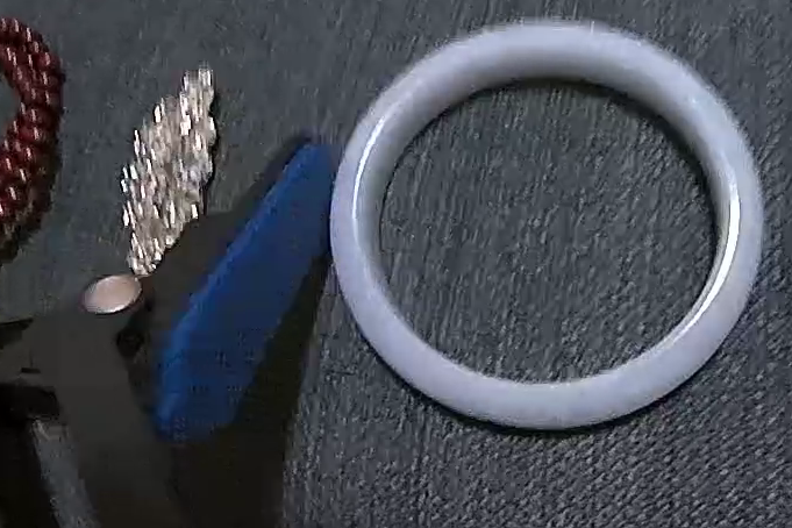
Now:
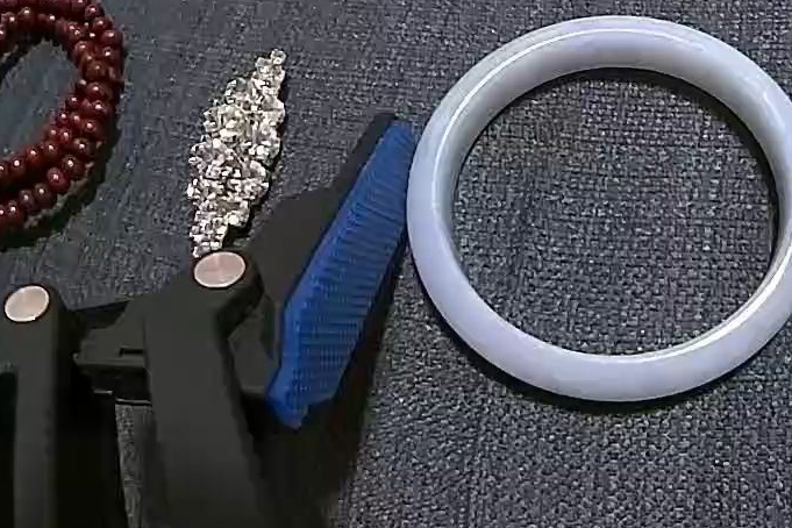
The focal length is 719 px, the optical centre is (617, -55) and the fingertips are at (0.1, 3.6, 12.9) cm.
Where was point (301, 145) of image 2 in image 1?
[233, 165]
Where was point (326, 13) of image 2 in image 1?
[254, 28]
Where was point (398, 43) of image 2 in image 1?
[326, 55]
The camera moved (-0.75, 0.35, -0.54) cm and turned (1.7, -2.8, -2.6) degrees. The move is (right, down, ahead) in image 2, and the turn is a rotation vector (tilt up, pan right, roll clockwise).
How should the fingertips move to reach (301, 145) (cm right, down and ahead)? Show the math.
Same point in image 1: (233, 165)
Lens distortion: too large to triangulate
Depth: about 12.2 cm
Right of the camera: about -5.9 cm
Down from the camera: about 3.8 cm
Offset = (right, down, depth) - fingertips = (-5.9, 3.8, 12.2) - (0.1, 3.6, 12.9) = (-6.0, 0.2, -0.7) cm
Is that point where the fingertips would close? no
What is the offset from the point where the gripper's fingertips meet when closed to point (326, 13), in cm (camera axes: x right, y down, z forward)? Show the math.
Same point in image 1: (254, 28)
Lens distortion: too large to triangulate
Depth: about 14.3 cm
Right of the camera: about -6.2 cm
Down from the camera: about 1.4 cm
Offset = (right, down, depth) - fingertips = (-6.2, 1.4, 14.3) - (0.1, 3.6, 12.9) = (-6.3, -2.2, 1.4) cm
Is that point where the fingertips would close? no
